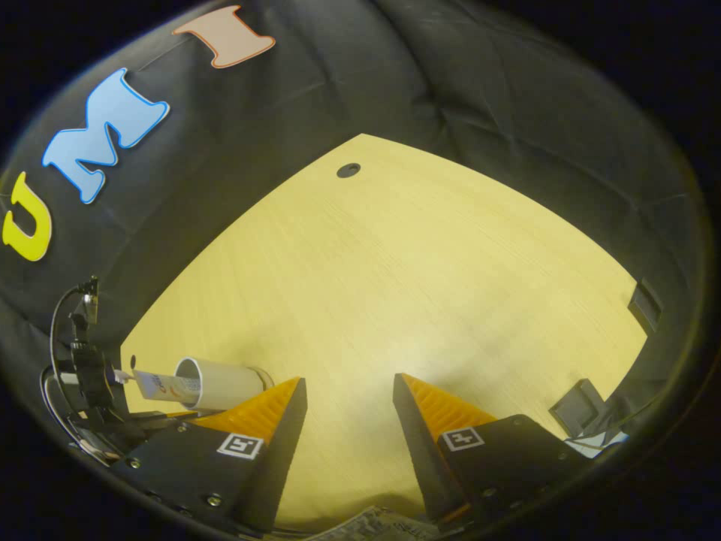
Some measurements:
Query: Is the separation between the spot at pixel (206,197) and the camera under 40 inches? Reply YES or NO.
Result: YES.
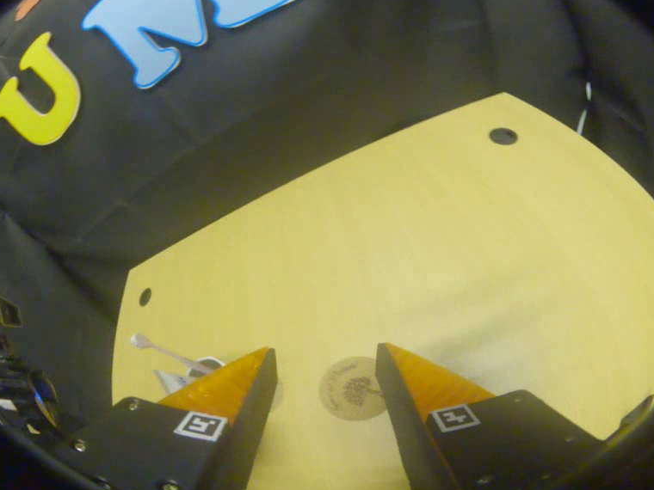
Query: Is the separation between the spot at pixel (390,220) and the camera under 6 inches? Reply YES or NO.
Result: NO.
